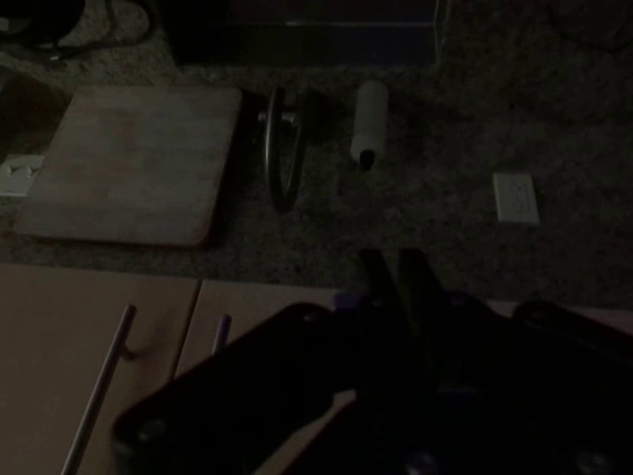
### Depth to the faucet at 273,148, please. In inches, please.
It's 27.4 inches away.

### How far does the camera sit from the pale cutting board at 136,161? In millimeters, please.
932 millimeters or so.

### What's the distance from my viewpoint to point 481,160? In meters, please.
Point 481,160 sits about 0.945 meters away.

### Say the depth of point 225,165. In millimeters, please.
Estimated at 913 millimeters.

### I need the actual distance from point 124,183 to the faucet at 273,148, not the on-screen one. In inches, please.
Close to 14.5 inches.

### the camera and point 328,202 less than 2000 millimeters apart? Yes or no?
Yes.

